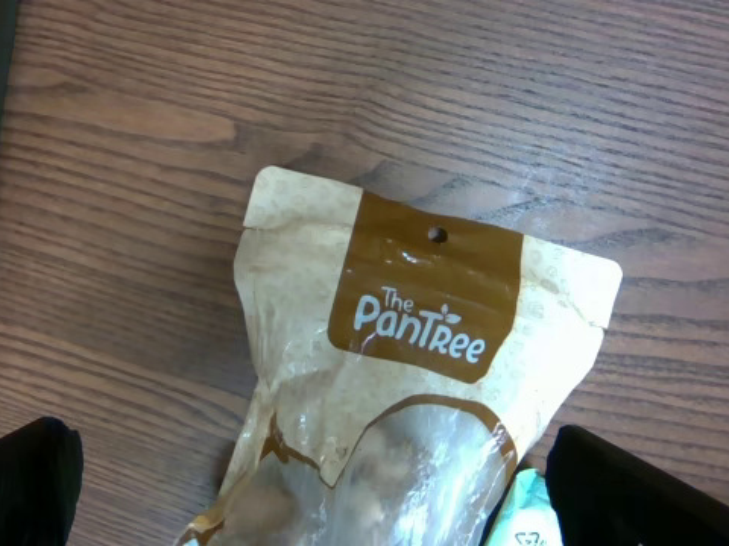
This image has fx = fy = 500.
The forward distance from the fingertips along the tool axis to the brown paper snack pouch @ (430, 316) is 9 cm.
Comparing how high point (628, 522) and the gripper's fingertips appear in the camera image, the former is lower.
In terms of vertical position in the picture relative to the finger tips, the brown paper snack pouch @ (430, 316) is further up.
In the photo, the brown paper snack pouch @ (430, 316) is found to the right of the gripper.
